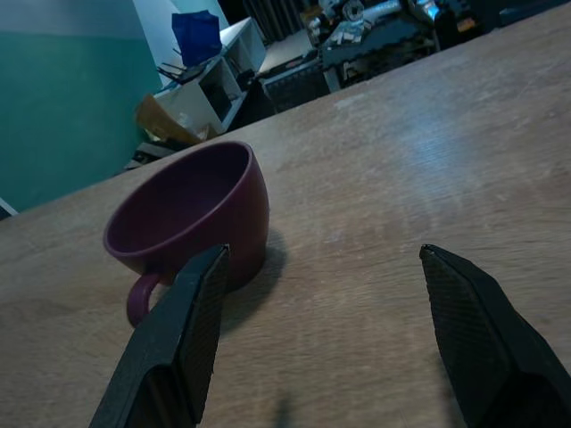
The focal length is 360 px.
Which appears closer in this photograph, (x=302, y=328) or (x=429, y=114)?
(x=302, y=328)

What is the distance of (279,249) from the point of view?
0.227 metres

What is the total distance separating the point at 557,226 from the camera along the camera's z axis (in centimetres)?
15.6

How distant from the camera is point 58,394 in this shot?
0.705 ft

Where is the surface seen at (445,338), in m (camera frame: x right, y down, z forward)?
(0.040, 0.033, 0.092)

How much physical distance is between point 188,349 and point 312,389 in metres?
0.095

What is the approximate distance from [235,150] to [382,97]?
0.608 ft

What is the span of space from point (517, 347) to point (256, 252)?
0.155 meters

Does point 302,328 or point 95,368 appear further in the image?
point 95,368

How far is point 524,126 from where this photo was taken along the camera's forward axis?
22.0 centimetres

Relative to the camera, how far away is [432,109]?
0.288 m

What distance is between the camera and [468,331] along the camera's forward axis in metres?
0.077

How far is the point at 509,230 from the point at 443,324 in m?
0.096

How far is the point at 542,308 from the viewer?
0.433ft

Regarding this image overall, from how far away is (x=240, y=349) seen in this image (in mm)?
178

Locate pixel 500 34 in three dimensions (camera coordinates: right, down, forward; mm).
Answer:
(208, -170, 353)

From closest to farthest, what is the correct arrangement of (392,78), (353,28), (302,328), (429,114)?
1. (302,328)
2. (429,114)
3. (392,78)
4. (353,28)
